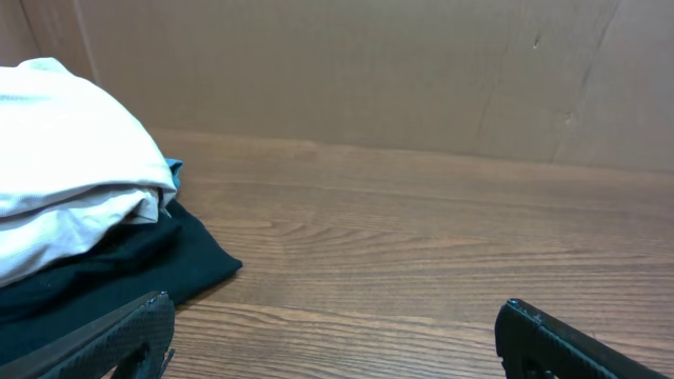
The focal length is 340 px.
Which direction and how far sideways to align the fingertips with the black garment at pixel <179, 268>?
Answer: Approximately 13.4 cm left.
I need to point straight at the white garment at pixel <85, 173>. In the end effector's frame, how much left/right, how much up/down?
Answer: The gripper should go 17.9 cm left and 2.3 cm down.
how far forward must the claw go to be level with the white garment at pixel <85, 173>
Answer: 15.0 cm more.
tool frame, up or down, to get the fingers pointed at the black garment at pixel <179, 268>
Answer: To aim directly at the black garment at pixel <179, 268>, the end effector must shift, in its own frame, down.
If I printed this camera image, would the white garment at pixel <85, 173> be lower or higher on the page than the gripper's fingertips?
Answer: The white garment at pixel <85, 173> is higher in the camera image.
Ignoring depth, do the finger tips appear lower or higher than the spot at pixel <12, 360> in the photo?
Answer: The finger tips are higher in the photo.
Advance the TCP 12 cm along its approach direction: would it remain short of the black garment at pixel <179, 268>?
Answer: yes
